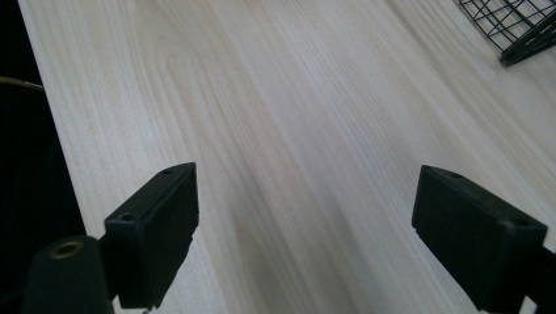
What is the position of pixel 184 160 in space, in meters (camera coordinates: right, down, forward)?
(-0.049, 0.002, 0.149)

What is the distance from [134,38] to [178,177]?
12.9cm

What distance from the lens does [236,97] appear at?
0.159 metres

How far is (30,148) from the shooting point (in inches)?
9.74

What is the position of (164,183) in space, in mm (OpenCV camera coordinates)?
(-31, 8, 79)

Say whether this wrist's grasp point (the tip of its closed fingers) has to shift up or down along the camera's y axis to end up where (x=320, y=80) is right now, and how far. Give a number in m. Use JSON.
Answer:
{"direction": "up", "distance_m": 0.050}

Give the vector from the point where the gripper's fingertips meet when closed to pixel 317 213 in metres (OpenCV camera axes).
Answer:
(0.011, 0.022, 0.029)

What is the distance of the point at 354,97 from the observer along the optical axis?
0.159 m

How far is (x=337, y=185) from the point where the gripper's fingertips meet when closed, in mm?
41

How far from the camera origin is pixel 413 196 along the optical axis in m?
0.144

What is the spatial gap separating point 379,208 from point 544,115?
0.352ft

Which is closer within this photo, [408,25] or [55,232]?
[408,25]

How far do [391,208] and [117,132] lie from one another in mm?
149

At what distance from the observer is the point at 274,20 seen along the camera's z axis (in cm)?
17.3

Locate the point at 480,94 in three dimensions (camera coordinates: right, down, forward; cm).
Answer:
(11.4, -3.5, 15.9)

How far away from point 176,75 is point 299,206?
10.2 centimetres

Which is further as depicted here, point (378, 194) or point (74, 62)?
point (74, 62)

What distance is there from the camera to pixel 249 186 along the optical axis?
0.146 meters

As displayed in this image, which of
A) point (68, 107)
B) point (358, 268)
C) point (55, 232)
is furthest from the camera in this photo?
point (55, 232)

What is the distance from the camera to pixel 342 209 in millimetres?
142

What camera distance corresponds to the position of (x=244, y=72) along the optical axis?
0.536 feet

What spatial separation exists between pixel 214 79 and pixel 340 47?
0.076 m

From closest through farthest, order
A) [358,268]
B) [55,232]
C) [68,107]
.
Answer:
[358,268] → [68,107] → [55,232]

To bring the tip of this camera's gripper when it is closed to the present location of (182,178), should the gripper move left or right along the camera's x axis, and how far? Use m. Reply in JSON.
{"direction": "left", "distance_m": 0.037}

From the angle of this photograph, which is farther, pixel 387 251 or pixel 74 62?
pixel 74 62

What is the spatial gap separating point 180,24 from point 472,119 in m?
0.177

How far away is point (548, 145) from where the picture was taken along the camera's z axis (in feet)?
0.492
